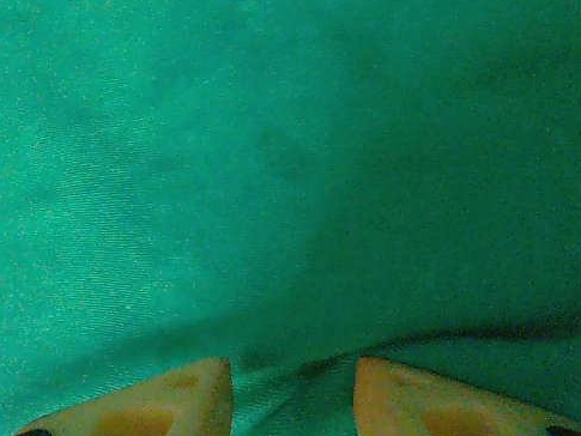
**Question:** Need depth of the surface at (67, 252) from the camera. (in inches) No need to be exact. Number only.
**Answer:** 5

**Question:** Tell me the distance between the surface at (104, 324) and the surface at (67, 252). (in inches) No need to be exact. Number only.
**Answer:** 1

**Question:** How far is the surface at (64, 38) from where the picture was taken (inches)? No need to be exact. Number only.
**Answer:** 6

